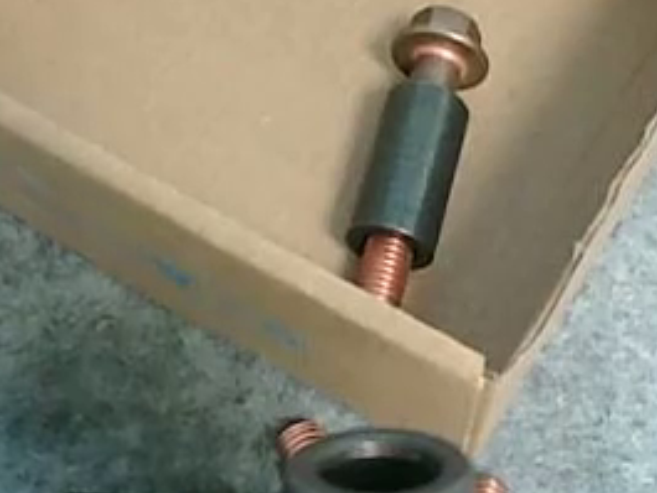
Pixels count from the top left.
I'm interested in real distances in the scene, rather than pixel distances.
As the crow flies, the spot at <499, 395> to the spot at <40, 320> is 9.9 cm.
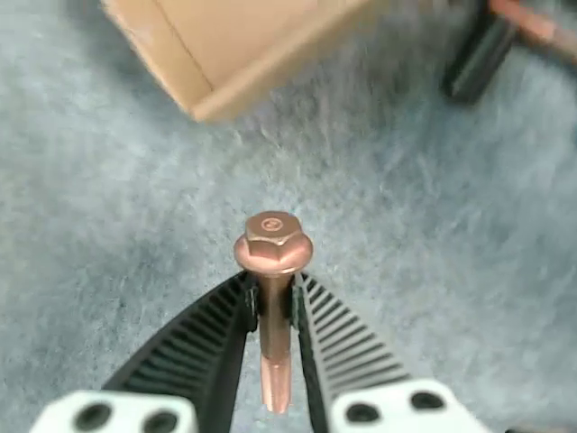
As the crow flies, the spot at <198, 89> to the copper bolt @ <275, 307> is 10.9 cm.
